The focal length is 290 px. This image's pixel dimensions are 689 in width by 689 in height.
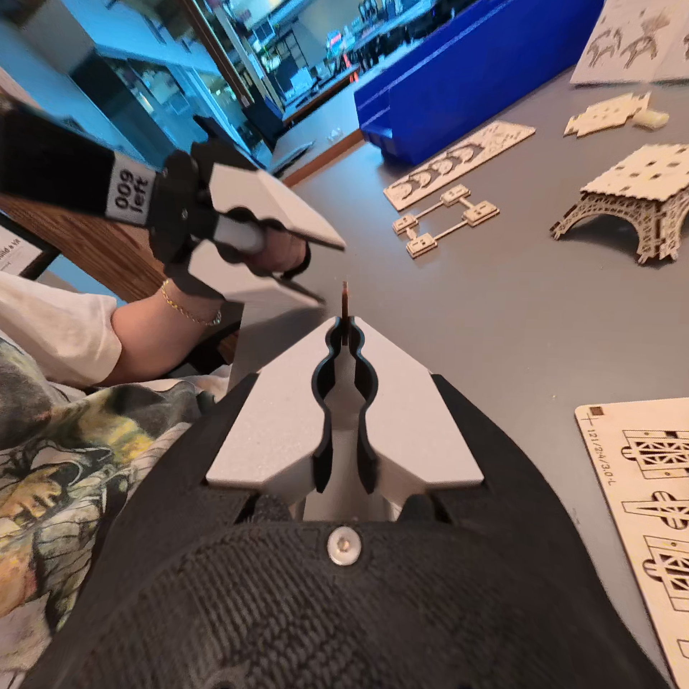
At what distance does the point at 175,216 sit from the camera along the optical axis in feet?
0.628

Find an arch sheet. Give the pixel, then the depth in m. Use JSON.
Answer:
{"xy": [458, 164], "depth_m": 0.359}

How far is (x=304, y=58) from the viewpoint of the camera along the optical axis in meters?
4.840

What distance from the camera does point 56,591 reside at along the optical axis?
177 millimetres

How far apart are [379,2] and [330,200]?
6.186 m

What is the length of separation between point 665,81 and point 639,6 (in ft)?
0.279

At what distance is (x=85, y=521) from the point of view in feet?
0.625

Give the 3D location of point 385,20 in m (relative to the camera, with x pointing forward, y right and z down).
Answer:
(4.378, 0.617, -4.910)

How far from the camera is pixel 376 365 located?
3.85 inches

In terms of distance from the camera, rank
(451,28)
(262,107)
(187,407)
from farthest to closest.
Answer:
1. (262,107)
2. (451,28)
3. (187,407)

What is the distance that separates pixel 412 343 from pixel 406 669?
18.6cm

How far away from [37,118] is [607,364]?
0.300 m

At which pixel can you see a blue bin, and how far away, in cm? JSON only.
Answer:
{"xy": [466, 85], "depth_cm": 37.2}

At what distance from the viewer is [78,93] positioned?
3.575 metres

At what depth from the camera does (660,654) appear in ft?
0.285

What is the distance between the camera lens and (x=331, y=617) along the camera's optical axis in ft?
0.138

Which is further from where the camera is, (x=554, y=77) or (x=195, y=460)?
(x=554, y=77)

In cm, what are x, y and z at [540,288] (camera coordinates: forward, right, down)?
(18.9, 12.8, -3.6)

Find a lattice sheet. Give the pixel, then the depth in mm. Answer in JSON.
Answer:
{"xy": [641, 484], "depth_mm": 109}

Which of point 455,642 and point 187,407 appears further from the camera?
point 187,407
